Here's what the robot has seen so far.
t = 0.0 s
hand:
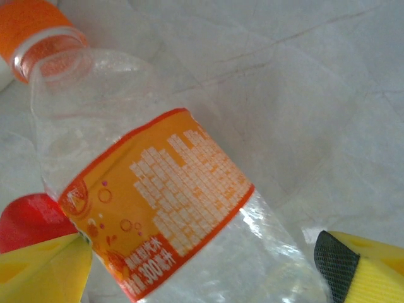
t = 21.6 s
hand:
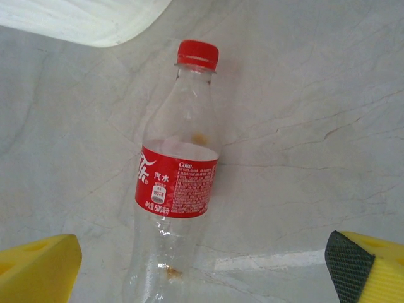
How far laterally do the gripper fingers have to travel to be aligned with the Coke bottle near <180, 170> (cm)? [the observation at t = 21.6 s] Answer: left 1.5
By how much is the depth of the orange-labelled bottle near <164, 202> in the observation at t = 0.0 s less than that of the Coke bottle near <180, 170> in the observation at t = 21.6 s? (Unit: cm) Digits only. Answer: 9.8
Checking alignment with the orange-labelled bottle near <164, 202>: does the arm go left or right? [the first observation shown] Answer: left
